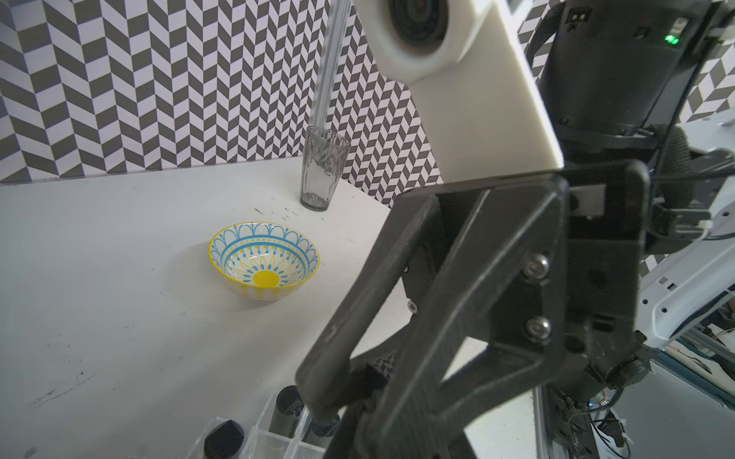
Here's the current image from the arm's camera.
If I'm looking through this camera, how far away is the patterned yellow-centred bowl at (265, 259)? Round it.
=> 14 inches
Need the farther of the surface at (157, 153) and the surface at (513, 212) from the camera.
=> The surface at (157, 153)
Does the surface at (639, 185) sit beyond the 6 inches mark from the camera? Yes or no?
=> No
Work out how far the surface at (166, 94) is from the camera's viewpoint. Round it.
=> 16 inches
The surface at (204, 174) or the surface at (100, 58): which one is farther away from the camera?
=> The surface at (204, 174)
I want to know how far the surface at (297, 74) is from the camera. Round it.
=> 25 inches
